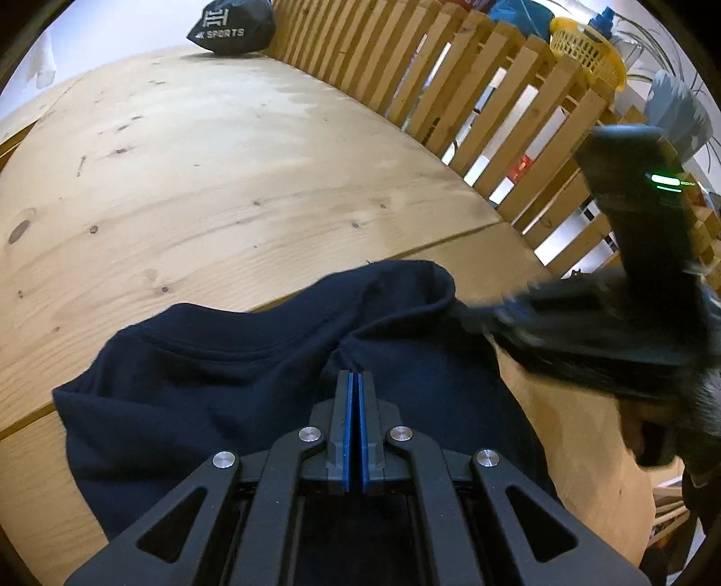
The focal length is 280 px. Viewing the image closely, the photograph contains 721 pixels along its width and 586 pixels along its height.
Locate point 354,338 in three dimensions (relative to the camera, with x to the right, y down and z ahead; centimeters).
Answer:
(-0.2, 1.8, 14.9)

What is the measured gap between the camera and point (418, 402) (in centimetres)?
14.4

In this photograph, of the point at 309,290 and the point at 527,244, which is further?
the point at 527,244

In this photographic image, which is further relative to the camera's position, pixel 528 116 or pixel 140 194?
pixel 528 116

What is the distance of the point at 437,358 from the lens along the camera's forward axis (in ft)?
0.54

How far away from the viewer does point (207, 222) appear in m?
0.17

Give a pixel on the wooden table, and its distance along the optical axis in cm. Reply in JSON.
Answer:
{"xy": [225, 171], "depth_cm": 20.5}

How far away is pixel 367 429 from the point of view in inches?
3.07

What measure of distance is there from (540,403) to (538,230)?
0.23 metres

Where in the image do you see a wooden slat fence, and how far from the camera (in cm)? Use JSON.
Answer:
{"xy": [450, 81], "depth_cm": 28.8}

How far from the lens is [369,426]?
79 millimetres

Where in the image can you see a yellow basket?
[586, 49]

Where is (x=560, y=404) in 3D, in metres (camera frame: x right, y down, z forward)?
(0.191, 0.094, 0.198)

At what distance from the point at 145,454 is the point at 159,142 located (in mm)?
297

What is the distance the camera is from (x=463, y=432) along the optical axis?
141mm

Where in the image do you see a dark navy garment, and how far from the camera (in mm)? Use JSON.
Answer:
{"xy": [235, 383], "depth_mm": 119}

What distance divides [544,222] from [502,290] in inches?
5.56

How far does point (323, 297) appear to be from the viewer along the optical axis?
15.5 cm

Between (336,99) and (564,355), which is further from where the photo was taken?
(336,99)

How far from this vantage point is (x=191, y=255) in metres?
0.15

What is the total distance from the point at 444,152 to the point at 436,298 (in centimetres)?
30.4
